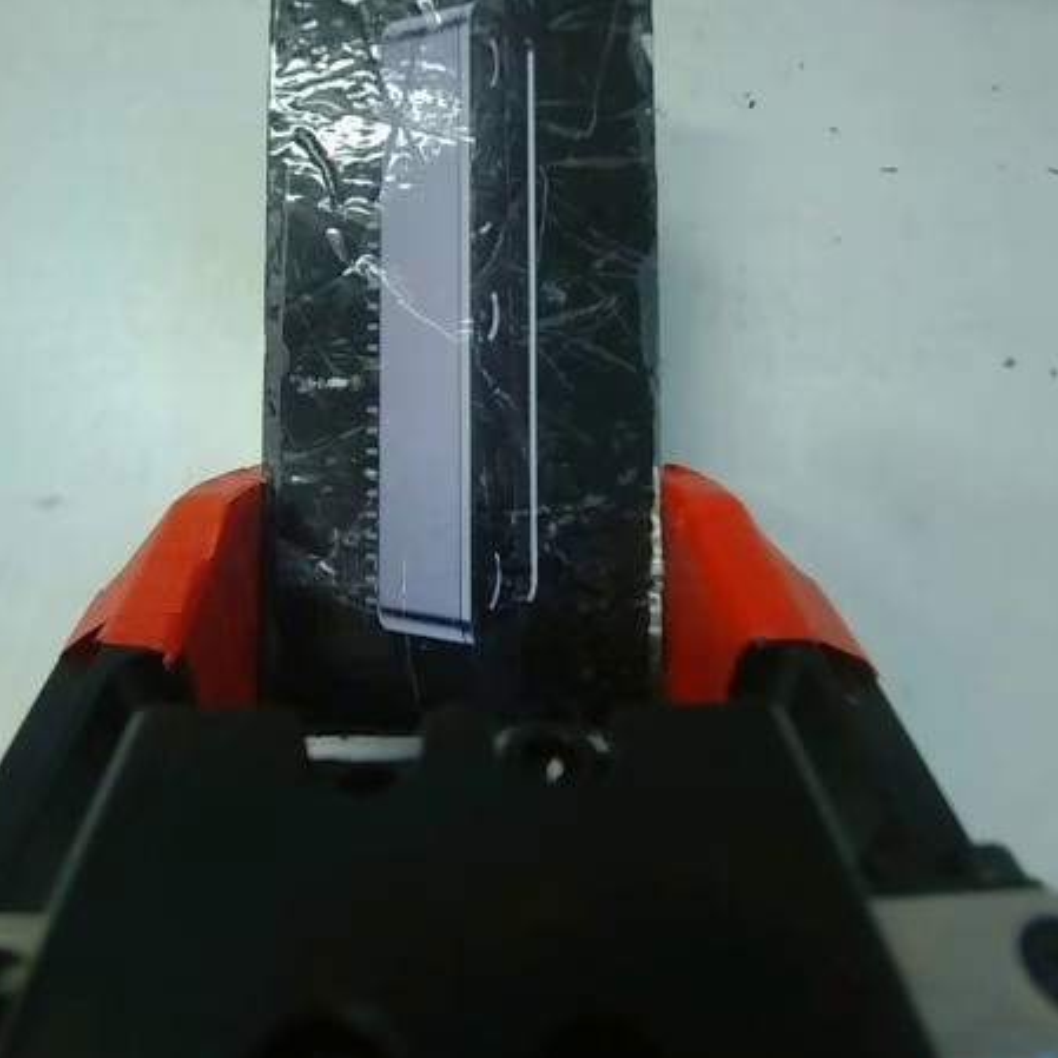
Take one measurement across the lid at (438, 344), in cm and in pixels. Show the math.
Actual size ≈ 5.9 cm
Endpoints: (269, 344), (656, 344)
Apparent size = 656 - 269 = 387 px
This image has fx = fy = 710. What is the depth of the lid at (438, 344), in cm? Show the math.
Distance = focal length · actual size / apparent size = 710 · 5.9 / 387 = 10.8 cm
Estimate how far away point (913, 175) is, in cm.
14.8
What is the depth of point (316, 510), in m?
0.109
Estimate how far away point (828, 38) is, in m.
0.158
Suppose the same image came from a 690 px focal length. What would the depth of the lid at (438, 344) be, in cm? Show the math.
Distance = focal length · actual size / apparent size = 690 · 5.9 / 387 = 10.5 cm
